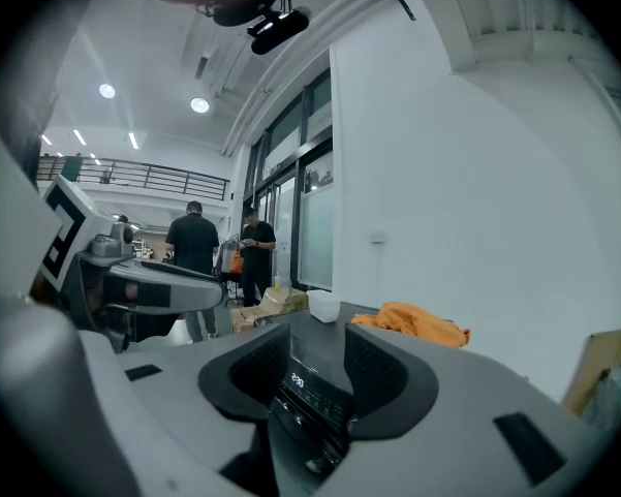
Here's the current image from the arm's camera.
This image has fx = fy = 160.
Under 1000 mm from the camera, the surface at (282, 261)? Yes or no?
No

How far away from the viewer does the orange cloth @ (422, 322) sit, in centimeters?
34.7 cm

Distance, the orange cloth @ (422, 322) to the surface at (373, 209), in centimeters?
84.8 cm

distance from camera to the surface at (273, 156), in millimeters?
3283 mm

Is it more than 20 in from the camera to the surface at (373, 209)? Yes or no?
Yes

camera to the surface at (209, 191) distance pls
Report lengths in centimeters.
405.3 cm

